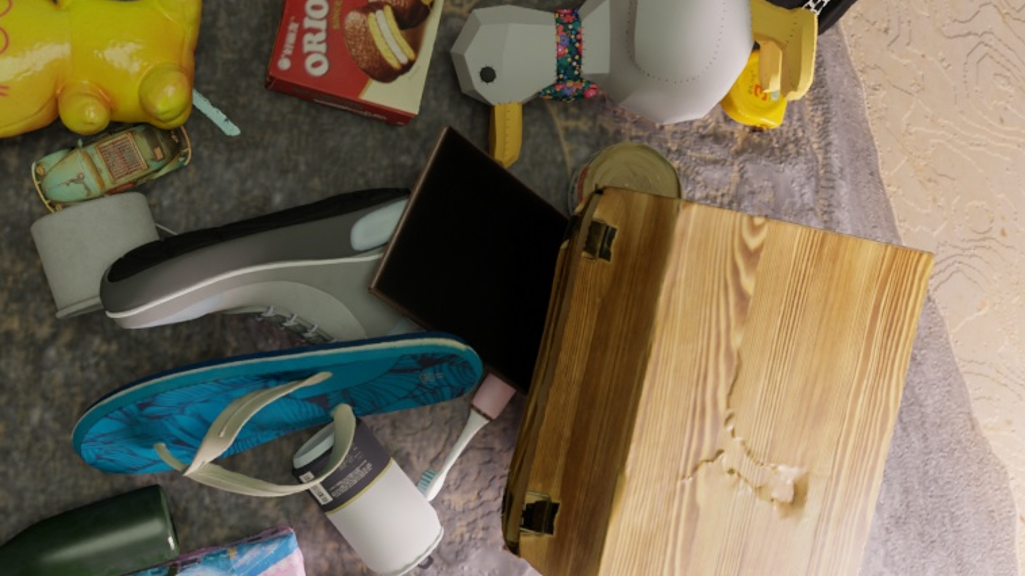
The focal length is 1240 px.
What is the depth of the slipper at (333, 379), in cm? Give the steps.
Edge pixels: (72, 446), (468, 345)
True size across the line of sight ≈ 27.7 cm
Size in the image = √((468 − 72)² + (446 − 345)²) = 409 px
Depth = focal length × true size / size in the image = 1240 × 27.7 / 409 = 84.0 cm
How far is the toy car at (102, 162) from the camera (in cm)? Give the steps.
Edge pixels: (36, 190), (188, 135)
True size across the line of sight ≈ 11.5 cm
Size in the image = √((188 − 36)² + (190 − 135)²) = 162 px
Depth = focal length × true size / size in the image = 1240 × 11.5 / 162 = 88.0 cm
